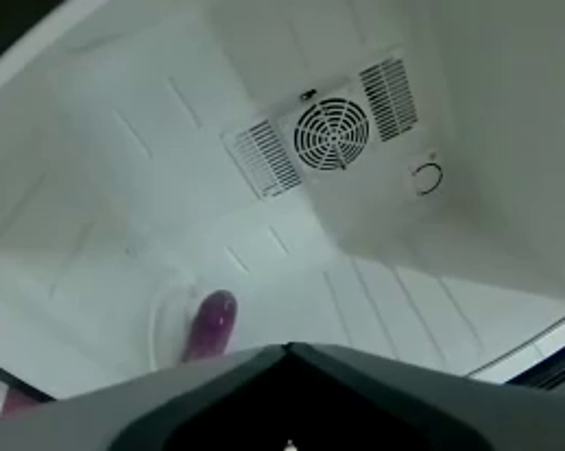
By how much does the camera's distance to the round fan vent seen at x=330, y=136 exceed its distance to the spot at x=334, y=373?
Around 261 millimetres.

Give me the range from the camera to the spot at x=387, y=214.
Around 441 millimetres.

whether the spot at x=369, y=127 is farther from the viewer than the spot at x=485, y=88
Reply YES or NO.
YES.

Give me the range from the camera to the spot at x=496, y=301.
Around 327 millimetres.

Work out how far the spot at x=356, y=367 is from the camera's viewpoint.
Around 91 millimetres.

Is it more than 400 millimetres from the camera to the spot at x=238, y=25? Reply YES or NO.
NO.

